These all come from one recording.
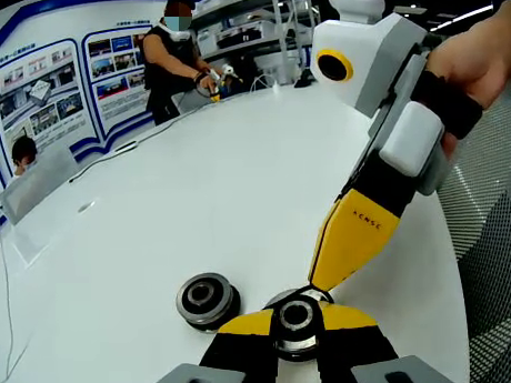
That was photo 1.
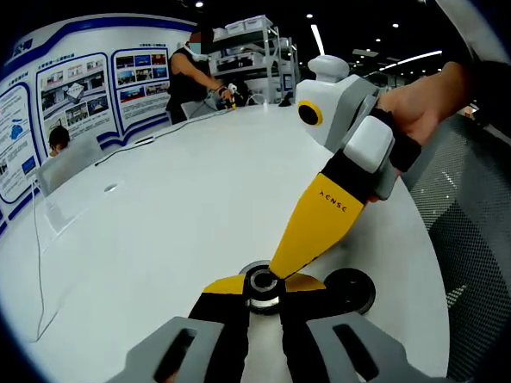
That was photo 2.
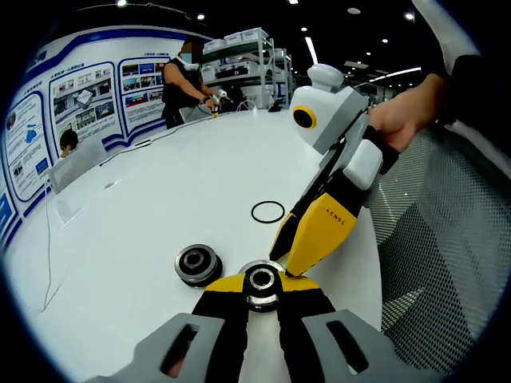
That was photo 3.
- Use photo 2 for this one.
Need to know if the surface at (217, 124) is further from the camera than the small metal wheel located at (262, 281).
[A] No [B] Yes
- [B]
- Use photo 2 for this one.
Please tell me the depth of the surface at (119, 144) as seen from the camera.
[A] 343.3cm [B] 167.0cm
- [B]
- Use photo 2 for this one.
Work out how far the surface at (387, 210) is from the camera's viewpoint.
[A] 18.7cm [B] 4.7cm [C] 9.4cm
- [A]
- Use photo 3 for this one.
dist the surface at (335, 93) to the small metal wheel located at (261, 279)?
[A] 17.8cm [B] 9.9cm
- [A]
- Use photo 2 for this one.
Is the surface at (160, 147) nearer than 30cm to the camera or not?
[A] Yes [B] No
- [B]
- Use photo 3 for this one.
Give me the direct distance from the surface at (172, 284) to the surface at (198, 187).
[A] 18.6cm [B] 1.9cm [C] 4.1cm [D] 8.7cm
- [A]
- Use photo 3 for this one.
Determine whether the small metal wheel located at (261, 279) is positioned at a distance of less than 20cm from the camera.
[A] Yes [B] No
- [A]
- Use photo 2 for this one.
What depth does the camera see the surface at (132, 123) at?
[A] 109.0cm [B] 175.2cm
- [B]
